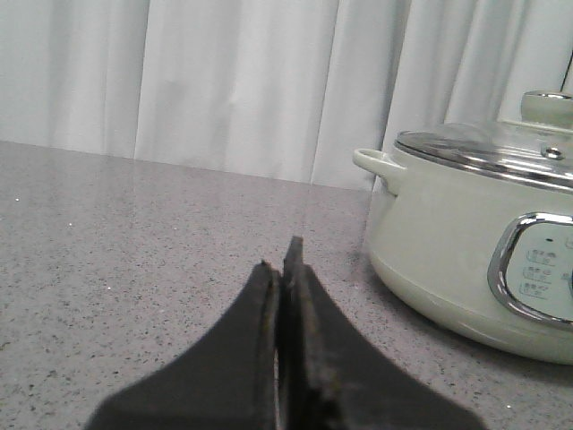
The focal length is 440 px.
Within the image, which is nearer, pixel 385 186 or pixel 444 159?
pixel 444 159

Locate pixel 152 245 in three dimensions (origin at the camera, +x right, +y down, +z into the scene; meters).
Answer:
(-0.133, 0.050, 0.435)

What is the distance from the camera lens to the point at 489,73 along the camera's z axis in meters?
0.754

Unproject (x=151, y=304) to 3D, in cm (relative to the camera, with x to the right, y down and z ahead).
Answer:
(-10.2, 8.2, 33.1)

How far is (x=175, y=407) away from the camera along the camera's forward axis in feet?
0.183

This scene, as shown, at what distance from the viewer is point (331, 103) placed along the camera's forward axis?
2.498 ft

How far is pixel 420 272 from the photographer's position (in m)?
0.337

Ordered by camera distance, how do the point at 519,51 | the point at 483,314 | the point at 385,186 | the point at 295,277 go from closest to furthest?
the point at 295,277 < the point at 483,314 < the point at 385,186 < the point at 519,51

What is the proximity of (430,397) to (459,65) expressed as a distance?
0.778m

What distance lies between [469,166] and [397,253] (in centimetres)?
9.2

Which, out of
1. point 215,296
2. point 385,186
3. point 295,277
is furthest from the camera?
point 385,186

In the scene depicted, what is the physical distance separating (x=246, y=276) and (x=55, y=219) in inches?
8.91

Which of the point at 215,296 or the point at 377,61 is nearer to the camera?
the point at 215,296

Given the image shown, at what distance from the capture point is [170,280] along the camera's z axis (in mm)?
371

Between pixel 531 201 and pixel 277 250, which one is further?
pixel 277 250

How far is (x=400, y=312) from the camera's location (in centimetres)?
37.1

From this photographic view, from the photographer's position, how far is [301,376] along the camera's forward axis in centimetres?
7.7

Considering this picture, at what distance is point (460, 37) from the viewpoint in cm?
73.3

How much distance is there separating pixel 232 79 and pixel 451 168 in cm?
52.0

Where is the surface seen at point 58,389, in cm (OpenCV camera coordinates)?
(-12.2, 10.4, 23.7)

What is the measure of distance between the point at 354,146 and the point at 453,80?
19.9cm

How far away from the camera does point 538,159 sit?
30.2 cm

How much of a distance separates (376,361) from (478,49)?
0.778 meters
